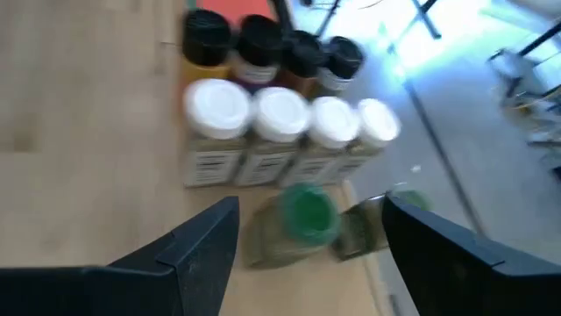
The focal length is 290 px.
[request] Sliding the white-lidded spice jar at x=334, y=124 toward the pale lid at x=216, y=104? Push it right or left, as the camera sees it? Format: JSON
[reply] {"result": "left"}
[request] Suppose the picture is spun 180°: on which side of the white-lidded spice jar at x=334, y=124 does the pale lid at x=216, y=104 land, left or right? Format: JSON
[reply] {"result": "right"}
